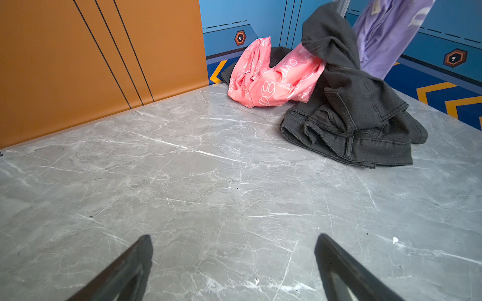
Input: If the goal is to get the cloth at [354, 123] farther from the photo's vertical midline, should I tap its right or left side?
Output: Left.
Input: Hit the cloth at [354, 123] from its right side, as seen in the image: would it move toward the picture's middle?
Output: Yes.
